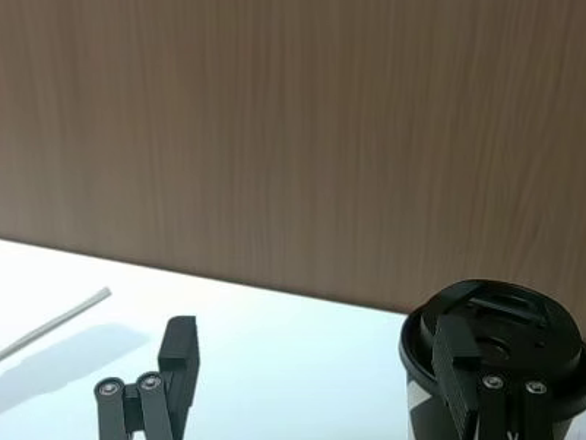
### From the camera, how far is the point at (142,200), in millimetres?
About 514 millimetres

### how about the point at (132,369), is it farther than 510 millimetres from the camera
No

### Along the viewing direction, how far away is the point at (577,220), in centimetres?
About 40.8 centimetres

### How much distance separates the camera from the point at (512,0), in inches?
About 14.4 inches

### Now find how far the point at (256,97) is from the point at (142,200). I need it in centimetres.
About 15.0 centimetres

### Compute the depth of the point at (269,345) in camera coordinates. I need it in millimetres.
About 434 millimetres

